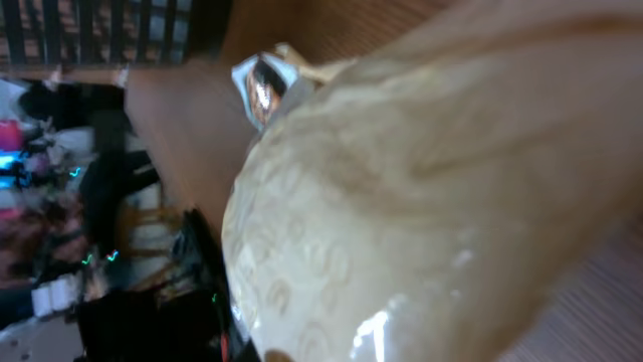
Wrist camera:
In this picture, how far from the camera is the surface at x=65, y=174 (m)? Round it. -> 2.21
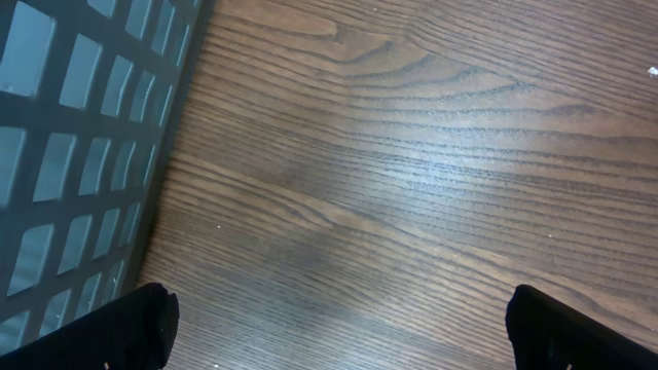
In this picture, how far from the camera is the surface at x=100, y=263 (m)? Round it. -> 0.17
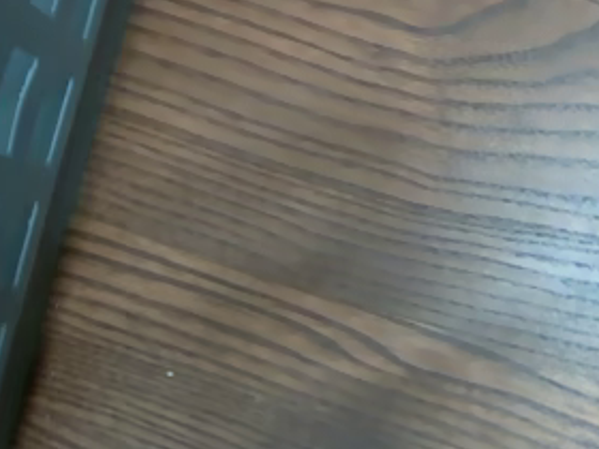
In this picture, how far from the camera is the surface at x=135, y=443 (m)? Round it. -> 0.25
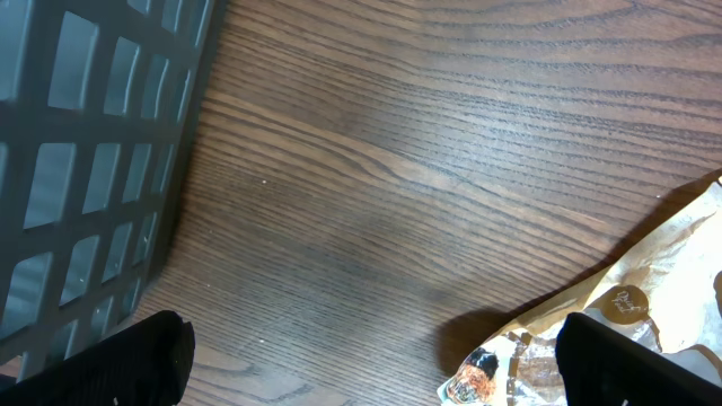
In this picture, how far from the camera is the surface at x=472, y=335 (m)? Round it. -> 0.23
